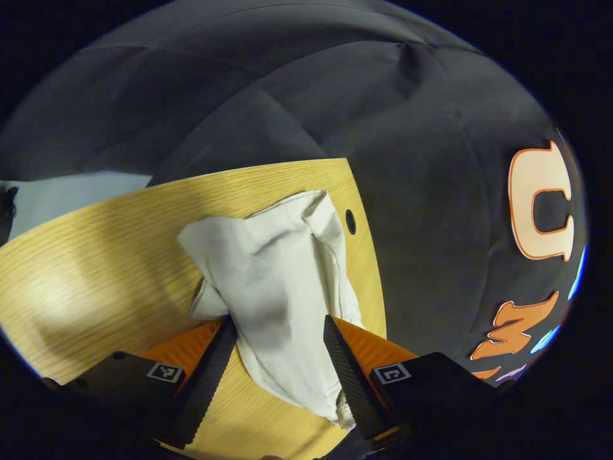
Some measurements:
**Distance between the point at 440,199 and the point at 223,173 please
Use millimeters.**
462 millimeters

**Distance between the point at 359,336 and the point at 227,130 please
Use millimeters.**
497 millimeters

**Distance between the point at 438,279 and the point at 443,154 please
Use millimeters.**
370 millimeters

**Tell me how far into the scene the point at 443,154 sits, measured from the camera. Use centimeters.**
35.7 centimeters

